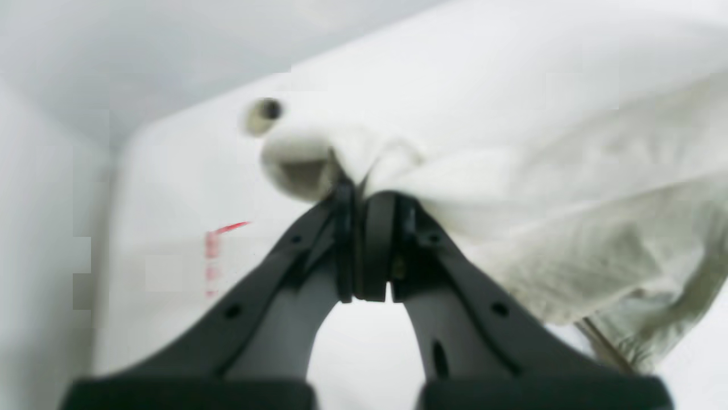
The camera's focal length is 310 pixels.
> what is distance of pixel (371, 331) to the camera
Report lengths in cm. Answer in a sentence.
Pixel (371, 331) is at a depth of 29.3cm.
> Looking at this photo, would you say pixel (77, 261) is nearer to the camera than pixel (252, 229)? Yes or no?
No.
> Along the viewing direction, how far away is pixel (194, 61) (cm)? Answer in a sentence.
The camera sees pixel (194, 61) at a depth of 46.7cm.
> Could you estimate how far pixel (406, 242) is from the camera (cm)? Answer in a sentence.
The estimated depth of pixel (406, 242) from the camera is 9.4cm.
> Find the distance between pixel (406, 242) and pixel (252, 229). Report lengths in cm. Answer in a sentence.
From pixel (406, 242) to pixel (252, 229) it is 32.9cm.
